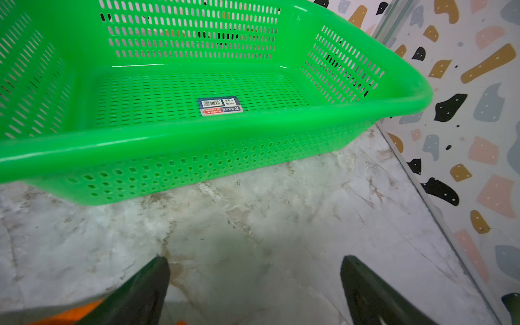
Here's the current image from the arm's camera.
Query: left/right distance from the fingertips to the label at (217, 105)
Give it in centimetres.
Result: left: 5.4
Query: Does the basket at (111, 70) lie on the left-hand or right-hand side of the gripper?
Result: left
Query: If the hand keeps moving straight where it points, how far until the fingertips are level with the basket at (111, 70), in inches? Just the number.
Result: 8.2
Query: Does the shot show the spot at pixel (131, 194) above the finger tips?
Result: yes
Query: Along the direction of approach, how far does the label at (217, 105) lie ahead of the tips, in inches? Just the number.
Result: 7.3
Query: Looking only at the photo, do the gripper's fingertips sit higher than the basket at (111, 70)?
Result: no
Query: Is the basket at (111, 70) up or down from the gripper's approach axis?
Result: up
